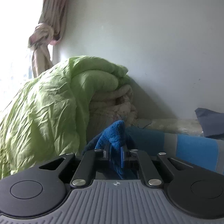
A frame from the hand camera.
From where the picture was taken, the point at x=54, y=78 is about 26.6 cm away.
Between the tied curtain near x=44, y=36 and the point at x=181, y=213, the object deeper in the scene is the tied curtain near x=44, y=36.
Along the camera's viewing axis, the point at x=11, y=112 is 24.9 cm out.
